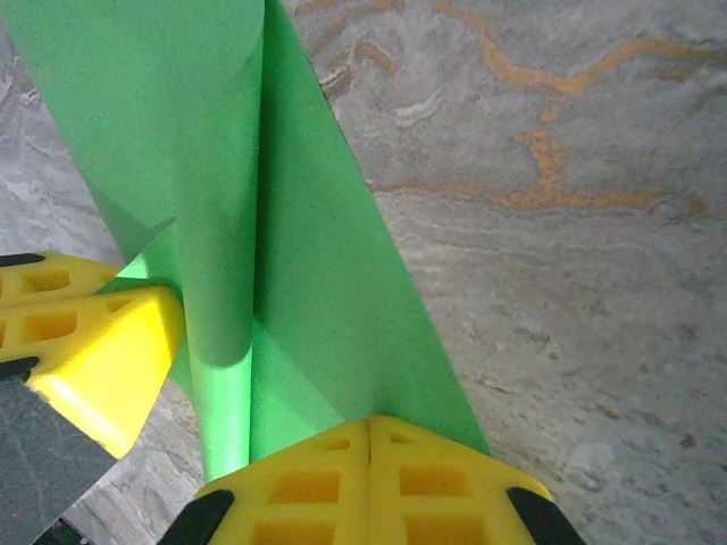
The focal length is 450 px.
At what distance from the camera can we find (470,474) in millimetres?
68

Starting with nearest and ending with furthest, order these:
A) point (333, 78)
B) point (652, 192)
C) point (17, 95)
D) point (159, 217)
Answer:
point (652, 192) < point (333, 78) < point (159, 217) < point (17, 95)

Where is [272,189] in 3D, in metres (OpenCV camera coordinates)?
(-0.019, -0.017, 0.089)

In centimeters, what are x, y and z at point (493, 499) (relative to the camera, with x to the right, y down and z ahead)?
(1.8, 3.1, 6.1)

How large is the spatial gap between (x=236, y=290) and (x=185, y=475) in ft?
0.365

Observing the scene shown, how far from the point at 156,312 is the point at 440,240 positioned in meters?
0.079

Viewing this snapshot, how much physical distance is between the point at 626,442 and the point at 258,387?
83mm

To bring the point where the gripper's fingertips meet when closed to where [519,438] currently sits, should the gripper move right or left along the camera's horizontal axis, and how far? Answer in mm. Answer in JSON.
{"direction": "right", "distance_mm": 25}

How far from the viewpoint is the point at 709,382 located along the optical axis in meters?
0.054

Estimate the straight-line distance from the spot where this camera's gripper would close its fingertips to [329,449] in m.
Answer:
0.018

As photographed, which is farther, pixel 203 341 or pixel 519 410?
pixel 203 341

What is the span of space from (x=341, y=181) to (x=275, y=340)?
43mm

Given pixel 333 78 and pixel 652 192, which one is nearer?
pixel 652 192

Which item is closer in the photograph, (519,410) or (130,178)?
(519,410)

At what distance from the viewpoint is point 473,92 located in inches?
2.43

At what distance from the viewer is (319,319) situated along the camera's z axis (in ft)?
0.304

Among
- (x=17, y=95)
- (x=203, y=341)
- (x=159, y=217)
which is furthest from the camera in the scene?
(x=17, y=95)

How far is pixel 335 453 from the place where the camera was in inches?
2.96

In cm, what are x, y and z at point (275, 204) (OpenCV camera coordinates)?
(-1.8, -1.4, 9.0)

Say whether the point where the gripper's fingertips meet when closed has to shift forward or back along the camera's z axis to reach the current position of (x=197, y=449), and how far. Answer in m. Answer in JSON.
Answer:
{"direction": "forward", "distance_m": 0.060}

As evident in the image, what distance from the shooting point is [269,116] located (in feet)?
0.277

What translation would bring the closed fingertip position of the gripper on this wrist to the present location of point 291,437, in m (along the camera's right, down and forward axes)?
(-0.020, 0.007, 0.019)

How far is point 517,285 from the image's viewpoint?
2.60 inches

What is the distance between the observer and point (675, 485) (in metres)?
0.060

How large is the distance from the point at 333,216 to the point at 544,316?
4.0 cm

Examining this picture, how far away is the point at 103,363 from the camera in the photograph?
99 millimetres

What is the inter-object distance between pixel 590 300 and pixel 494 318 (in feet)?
0.048
